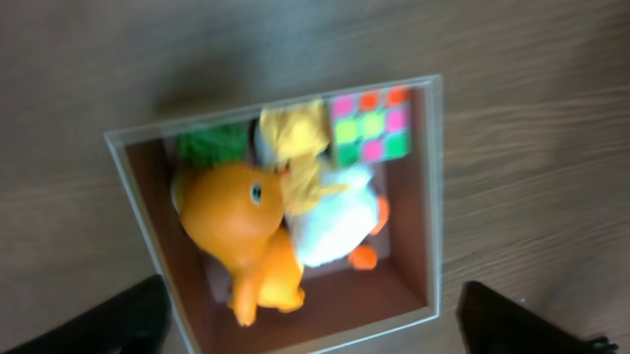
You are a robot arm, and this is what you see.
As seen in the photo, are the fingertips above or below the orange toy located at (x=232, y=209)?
below
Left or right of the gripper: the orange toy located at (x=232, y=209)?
left
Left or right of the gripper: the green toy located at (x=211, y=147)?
left
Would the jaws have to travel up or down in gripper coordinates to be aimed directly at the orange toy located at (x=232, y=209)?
down
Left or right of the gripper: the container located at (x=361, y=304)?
right
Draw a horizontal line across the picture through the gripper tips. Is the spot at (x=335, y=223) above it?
yes
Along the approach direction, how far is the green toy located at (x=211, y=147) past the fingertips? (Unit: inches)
5.3
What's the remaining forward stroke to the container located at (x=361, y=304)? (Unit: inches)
5.3
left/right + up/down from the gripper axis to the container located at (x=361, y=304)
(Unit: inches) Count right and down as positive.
1.6, 6.1
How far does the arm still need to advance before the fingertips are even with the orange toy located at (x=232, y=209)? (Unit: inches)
3.8
